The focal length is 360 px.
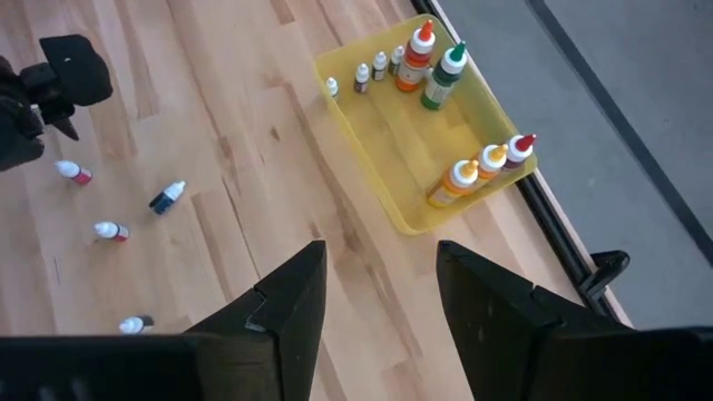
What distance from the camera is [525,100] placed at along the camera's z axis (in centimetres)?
156.4

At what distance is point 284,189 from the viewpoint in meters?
0.468

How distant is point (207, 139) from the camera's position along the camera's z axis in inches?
18.86

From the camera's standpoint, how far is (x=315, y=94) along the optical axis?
512 mm

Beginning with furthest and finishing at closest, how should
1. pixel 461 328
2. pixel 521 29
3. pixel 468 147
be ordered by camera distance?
pixel 521 29 → pixel 468 147 → pixel 461 328

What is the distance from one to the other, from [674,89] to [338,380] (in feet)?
6.791

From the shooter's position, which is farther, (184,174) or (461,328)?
(184,174)

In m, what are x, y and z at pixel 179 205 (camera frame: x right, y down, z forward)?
(-0.217, 0.010, 0.451)

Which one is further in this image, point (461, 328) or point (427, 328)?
point (427, 328)

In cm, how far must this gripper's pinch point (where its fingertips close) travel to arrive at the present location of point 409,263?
35.5

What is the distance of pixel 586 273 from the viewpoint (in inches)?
17.74

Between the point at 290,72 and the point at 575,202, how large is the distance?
1.353 m

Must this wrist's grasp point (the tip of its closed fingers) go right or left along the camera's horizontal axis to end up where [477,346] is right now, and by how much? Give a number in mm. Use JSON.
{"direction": "right", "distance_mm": 19}

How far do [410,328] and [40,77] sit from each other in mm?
463

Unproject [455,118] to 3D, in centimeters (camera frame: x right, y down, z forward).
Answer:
(14.5, -11.2, 51.7)

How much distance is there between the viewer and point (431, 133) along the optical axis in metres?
0.508

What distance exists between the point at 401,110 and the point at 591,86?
153.7cm

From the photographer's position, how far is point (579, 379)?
5.4 centimetres

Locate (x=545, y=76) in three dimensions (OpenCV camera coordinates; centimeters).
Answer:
(85.9, -54.2, 161.3)

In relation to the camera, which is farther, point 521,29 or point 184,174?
point 521,29

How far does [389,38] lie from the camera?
19.02 inches

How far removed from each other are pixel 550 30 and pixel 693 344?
6.724 feet

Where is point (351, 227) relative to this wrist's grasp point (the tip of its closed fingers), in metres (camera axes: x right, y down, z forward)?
(-0.013, 0.020, 0.351)

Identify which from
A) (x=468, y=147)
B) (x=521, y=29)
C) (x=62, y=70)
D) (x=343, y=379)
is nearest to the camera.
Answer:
(x=62, y=70)

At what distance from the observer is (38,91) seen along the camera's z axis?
0.342 metres

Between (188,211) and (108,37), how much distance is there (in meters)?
0.292

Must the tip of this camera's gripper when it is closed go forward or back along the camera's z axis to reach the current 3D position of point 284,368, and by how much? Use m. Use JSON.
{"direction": "back", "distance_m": 0.045}
